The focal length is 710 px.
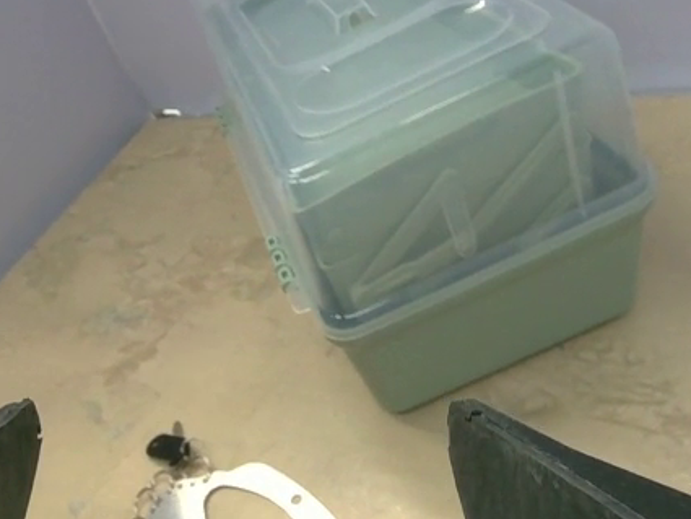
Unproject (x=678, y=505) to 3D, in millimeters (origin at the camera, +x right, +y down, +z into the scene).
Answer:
(41, 30, 91)

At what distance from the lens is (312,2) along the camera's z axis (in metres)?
0.534

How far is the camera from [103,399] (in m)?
0.599

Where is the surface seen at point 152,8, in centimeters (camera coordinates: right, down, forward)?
(-24.9, -32.1, 89.0)

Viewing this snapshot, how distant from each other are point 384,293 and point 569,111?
0.136 meters

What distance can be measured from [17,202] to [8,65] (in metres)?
0.168

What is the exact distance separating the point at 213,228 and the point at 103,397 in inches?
8.70

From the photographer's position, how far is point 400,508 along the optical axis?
446mm

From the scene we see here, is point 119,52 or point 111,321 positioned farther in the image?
point 119,52

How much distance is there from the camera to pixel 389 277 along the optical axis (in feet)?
1.332

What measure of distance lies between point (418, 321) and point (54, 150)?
2.161 feet

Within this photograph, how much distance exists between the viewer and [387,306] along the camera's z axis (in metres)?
0.413

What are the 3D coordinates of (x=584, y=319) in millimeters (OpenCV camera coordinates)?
(154, 40, 486)

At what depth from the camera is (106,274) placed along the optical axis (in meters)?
0.741

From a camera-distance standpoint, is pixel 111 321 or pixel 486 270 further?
pixel 111 321

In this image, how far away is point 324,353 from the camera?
1.842 ft

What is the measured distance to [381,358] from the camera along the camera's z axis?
0.440 metres

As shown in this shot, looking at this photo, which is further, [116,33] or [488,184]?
[116,33]

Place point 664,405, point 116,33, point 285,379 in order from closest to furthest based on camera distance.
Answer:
point 664,405, point 285,379, point 116,33

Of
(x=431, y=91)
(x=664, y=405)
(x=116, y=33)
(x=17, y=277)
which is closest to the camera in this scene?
(x=431, y=91)

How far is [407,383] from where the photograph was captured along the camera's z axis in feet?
1.533

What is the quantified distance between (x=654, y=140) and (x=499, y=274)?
28.8cm

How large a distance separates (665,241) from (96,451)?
465 mm
